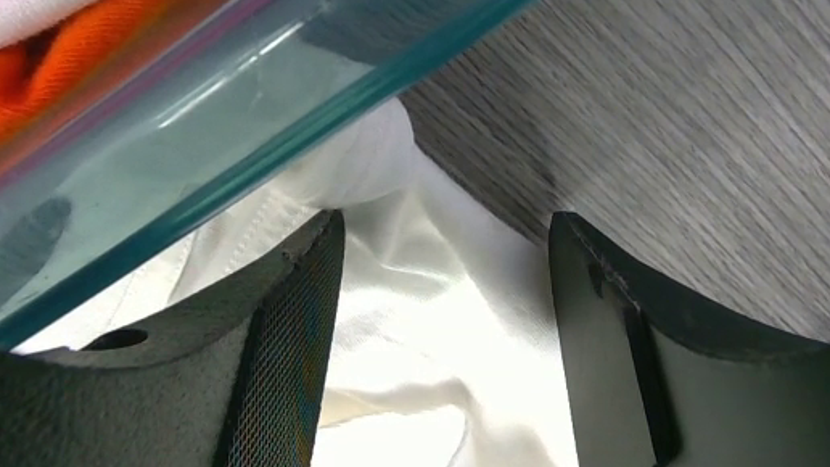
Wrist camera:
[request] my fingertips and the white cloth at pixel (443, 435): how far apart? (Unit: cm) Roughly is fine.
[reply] roughly 7 cm
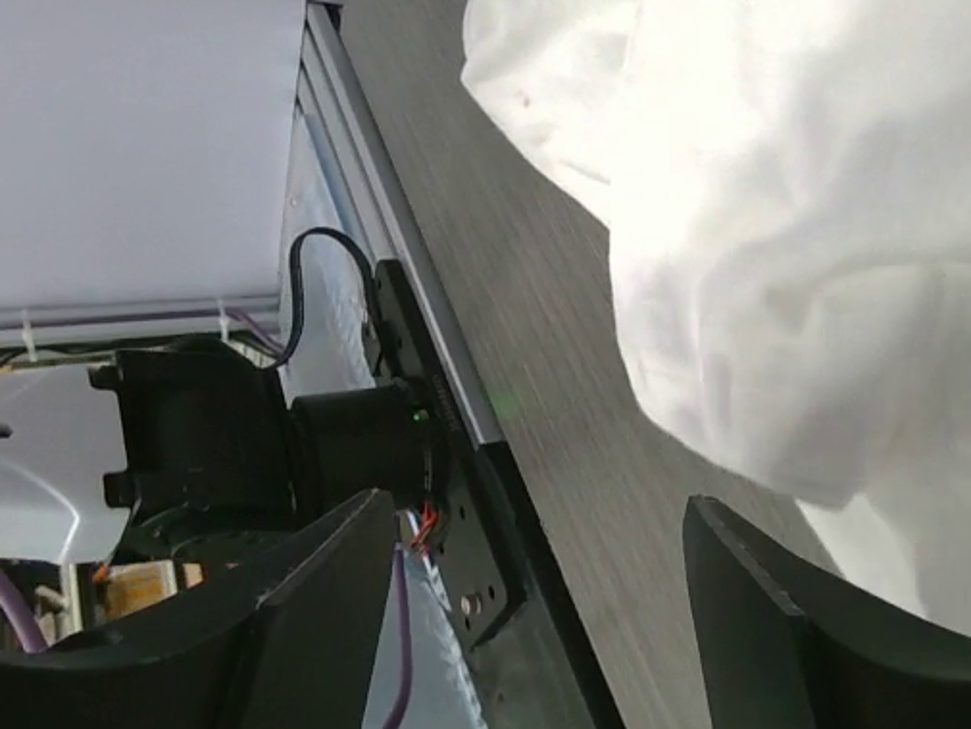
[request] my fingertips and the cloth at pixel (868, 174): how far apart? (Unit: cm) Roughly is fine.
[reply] roughly 9 cm
